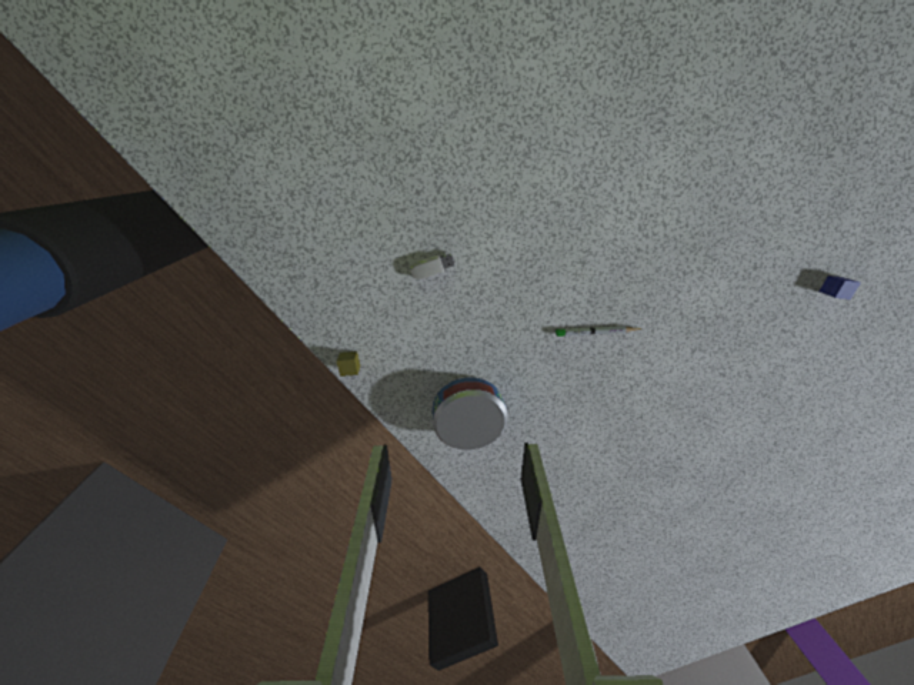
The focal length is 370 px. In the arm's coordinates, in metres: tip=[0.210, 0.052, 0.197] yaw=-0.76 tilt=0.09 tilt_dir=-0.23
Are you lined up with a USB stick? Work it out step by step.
USB stick: at (432, 266)
Where the gripper would land: (434, 271)
Offset right in the image ≈ -0.003 m
Offset up in the image ≈ 0.006 m
Image right, in the arm's axes = (cos(yaw), sin(yaw)) = (cos(-0.76), sin(-0.76)) = (0.725, -0.689)
Image up, in the arm's axes = (-sin(yaw), cos(yaw)) = (0.689, 0.725)
Move = offset right × image right + offset up × image up = -0.003 × (0.725, -0.689) + 0.006 × (0.689, 0.725) = (0.002, 0.006) m
Goal = tip + move = (0.210, 0.052) + (0.002, 0.006) = (0.212, 0.058) m
Length of the move = √(0.002² + 0.006²) = 0.006 m
Lined up (within 0.02 m)? 0.006 < 0.02, so yes
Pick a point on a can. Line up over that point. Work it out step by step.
Can: at (469, 413)
Where the gripper would land: (434, 271)
Offset right in the image ≈ 0.031 m
Offset up in the image ≈ -0.154 m
Image right, in the arm's axes = (cos(yaw), sin(yaw)) = (cos(-0.76), sin(-0.76)) = (0.725, -0.689)
Image up, in the arm's axes = (-sin(yaw), cos(yaw)) = (0.689, 0.725)
Move = offset right × image right + offset up × image up = 0.031 × (0.725, -0.689) + (-0.154) × (0.689, 0.725) = (-0.084, -0.133) m
Goal = tip + move = (0.210, 0.052) + (-0.084, -0.133) = (0.126, -0.081) m
Length of the move = √((-0.084)² + (-0.133)²) = 0.157 m
Lined up to begin with (within 0.02 m)? 0.157 ≥ 0.02, so no
